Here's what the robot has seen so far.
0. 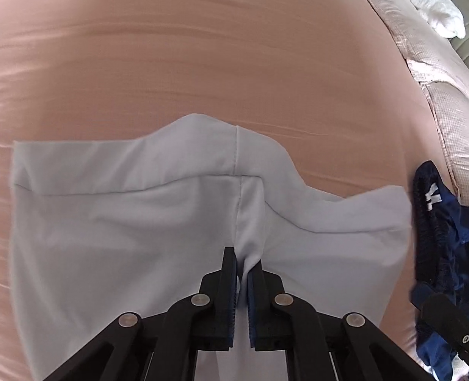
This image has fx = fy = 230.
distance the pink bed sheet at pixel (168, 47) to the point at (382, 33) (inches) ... 17.6
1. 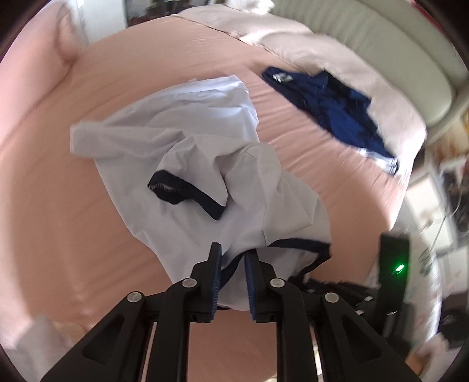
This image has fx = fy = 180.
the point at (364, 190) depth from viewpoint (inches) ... 11.1
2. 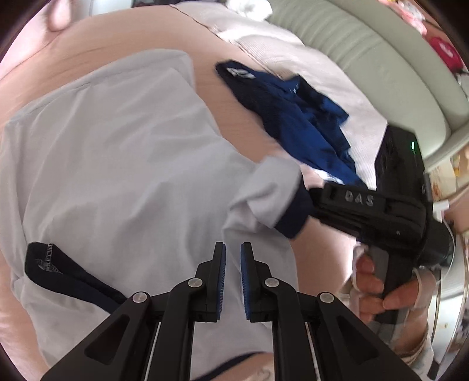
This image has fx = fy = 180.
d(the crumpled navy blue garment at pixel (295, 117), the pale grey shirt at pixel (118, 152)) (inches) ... 10.4
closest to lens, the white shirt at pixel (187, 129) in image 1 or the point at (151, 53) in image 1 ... white shirt at pixel (187, 129) in image 1
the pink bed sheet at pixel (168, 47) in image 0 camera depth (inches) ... 7.4
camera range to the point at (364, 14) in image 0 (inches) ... 13.3
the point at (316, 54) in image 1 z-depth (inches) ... 16.4
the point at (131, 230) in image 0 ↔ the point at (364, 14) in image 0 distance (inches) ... 22.5
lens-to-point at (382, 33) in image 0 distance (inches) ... 13.2
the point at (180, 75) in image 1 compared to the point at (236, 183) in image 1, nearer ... point at (236, 183) in image 1
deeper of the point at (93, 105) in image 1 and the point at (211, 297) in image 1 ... point at (93, 105) in image 1
